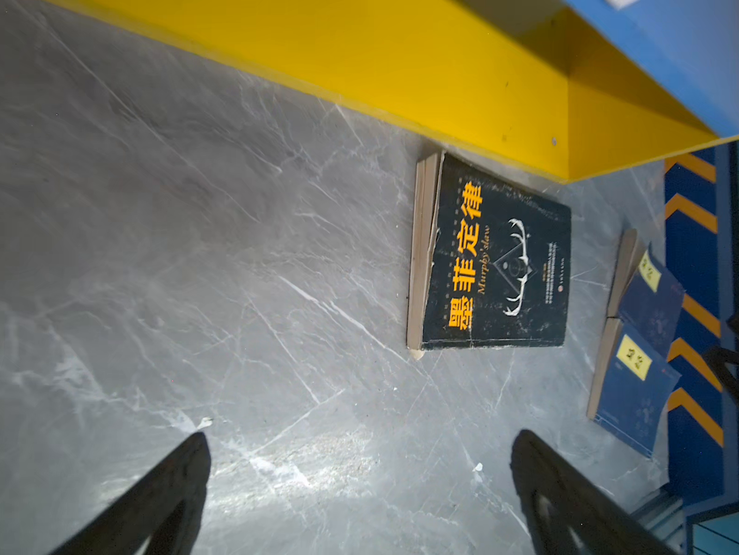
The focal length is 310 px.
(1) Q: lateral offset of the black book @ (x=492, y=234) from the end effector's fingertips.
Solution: 4.9 in right.
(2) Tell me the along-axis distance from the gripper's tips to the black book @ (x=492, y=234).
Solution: About 8.3 in.
